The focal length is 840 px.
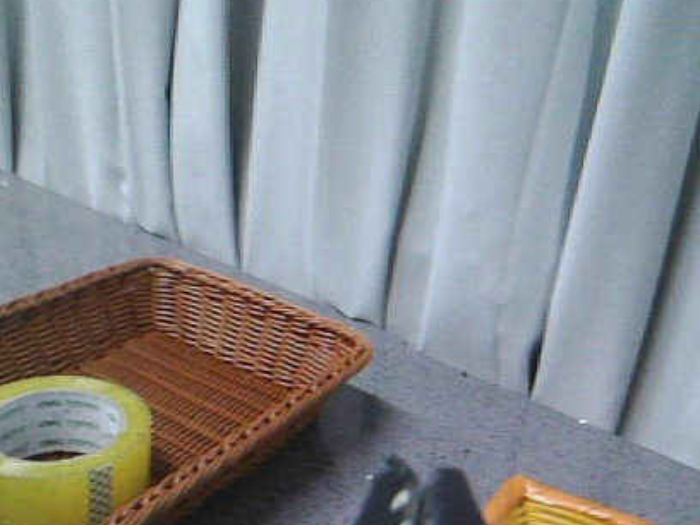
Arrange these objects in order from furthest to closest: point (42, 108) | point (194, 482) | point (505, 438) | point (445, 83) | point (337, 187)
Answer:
point (42, 108) > point (337, 187) > point (445, 83) > point (505, 438) > point (194, 482)

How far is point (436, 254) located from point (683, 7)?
27.6 cm

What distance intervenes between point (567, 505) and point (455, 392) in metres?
0.23

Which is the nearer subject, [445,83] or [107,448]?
[107,448]

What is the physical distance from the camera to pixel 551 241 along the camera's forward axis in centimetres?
66.7

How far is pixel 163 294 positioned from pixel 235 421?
16.1 centimetres

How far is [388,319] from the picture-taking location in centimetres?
81.5

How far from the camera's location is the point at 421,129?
749 millimetres

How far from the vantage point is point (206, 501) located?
21.98 inches

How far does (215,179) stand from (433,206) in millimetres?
239

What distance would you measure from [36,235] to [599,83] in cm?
60.3

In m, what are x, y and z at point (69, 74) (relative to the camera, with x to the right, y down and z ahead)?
(-0.305, -0.205, 0.966)

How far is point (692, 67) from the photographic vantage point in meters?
0.58

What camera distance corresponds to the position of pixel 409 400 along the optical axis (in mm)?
700

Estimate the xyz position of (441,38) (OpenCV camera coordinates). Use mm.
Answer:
(78, -188, 714)

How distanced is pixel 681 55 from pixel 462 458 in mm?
331

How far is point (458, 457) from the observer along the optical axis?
63.3 centimetres

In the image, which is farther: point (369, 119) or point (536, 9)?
point (369, 119)

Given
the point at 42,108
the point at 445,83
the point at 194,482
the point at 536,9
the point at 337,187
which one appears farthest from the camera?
the point at 42,108

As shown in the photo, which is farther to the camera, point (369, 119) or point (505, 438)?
point (369, 119)

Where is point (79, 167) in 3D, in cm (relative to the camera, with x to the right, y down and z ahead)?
(-31.0, -10.9, 101.0)

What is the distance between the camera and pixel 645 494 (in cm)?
61.3

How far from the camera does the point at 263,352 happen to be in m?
0.69
